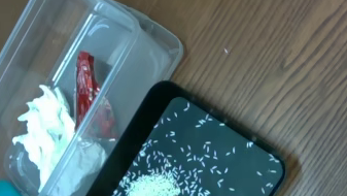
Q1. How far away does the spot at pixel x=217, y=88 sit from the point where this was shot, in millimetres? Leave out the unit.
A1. 416

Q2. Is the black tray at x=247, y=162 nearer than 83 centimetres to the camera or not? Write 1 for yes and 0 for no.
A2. 1

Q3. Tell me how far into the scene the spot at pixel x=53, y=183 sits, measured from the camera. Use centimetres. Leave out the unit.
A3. 36.9

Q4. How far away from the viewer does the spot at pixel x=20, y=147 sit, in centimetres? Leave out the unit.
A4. 52.2

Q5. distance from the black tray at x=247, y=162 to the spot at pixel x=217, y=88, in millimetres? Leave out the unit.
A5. 99

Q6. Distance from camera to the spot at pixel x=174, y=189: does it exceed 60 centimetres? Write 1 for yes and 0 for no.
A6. 0

